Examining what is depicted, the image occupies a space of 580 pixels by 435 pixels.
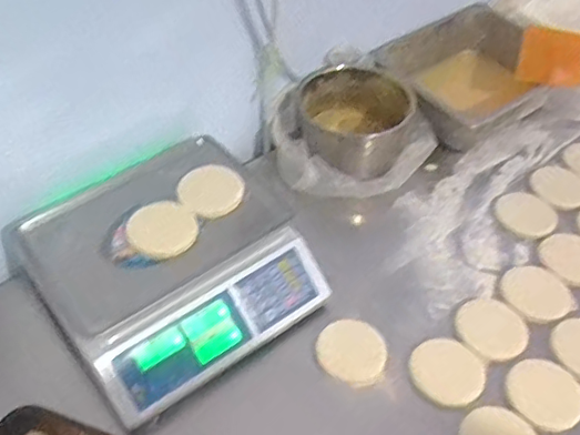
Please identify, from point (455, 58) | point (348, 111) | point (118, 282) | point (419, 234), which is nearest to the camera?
point (118, 282)

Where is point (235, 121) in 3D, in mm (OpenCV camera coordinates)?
(-94, -166, 1087)

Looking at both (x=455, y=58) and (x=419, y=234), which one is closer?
(x=419, y=234)

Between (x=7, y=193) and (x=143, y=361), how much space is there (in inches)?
17.26

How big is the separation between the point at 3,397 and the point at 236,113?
2.133 ft

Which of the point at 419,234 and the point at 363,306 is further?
the point at 419,234

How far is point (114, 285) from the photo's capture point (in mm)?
835

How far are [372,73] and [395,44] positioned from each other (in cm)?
26.4

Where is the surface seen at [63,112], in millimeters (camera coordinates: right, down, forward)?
(-381, -176, 1040)

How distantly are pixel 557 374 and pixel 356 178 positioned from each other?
16.60 inches

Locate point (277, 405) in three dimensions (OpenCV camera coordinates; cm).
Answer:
(-1.7, 25.4, 85.0)

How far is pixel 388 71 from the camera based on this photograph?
116.0cm

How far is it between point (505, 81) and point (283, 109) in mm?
502

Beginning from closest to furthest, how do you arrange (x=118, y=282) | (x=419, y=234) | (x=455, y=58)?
(x=118, y=282) → (x=419, y=234) → (x=455, y=58)

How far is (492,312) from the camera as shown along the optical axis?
0.91 metres

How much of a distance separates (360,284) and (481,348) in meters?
0.19

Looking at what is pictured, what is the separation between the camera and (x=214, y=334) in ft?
2.72

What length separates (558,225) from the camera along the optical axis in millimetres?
1033

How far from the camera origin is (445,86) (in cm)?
137.7

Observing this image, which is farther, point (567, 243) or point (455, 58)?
point (455, 58)

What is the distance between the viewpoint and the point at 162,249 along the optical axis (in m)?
0.85

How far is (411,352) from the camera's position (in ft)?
2.84

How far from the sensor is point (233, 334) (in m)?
0.84
